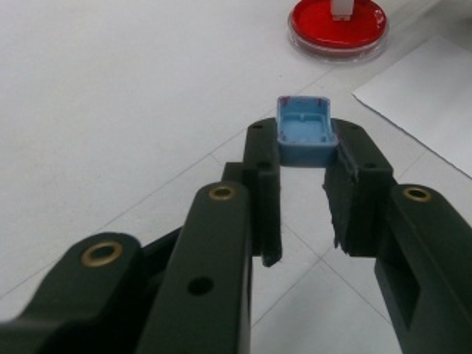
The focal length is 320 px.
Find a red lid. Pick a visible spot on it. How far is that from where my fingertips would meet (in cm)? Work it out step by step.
Where the fingertips would meet: at (294, 163), depth: about 10.8 cm
Red lid: at (344, 34), depth: about 24.4 cm
Forward = object depth - fingertip depth = 24.4 - 10.8 = 13.6 cm
Right of the fingertips: about 4.4 cm
Down from the fingertips: about -10.4 cm
Total distance = sqrt(forward^2 + right^2 + down^2) = sqrt(13.6^2 + 4.4^2 + (-10.4)^2) = 17.7 cm
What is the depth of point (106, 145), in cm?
20.3
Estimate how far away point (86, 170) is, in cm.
19.2
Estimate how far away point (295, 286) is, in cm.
15.3
